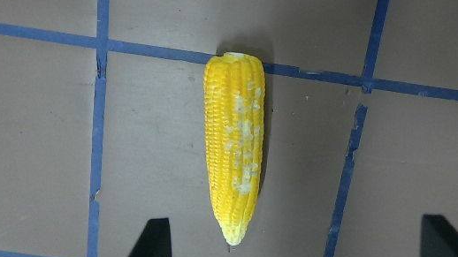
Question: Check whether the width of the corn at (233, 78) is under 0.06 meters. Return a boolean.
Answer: true

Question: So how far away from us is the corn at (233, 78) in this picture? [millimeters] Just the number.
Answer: 321

